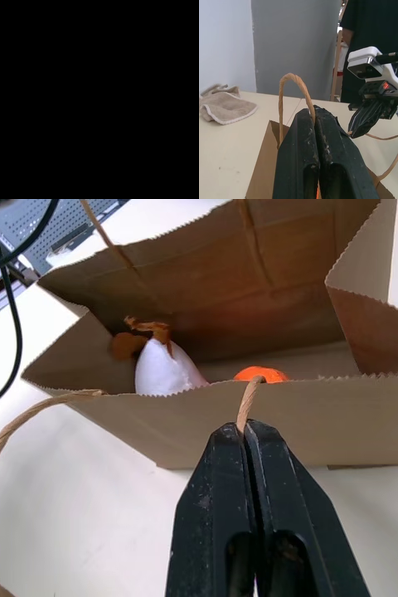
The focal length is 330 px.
Q1. the depth at the spot at (77, 344) in m? No need to be exact. Reply in plain English.
A1. The range from the camera to the spot at (77, 344) is 0.25 metres.

Q2. The soft white egg at pixel (165, 369) — depth in m? No need to be exact. Reply in plain English.
A2. Measured from the camera, the soft white egg at pixel (165, 369) is 0.25 metres away.

Q3. distance camera the spot at (201, 369)
I need it in m. No need to be exact. Reply in plain English.
A3. In this image, the depth of the spot at (201, 369) is roughly 0.32 metres.

Q4. The spot at (126, 499) from the soft white egg at pixel (165, 369), distance in m? No need to be exact. Reply in plain English.
A4. The estimated distance from the soft white egg at pixel (165, 369) to the spot at (126, 499) is 0.12 metres.

Q5. Tell me if the spot at (226, 433) is beyond 0.042 metres from the camera.
A5. yes

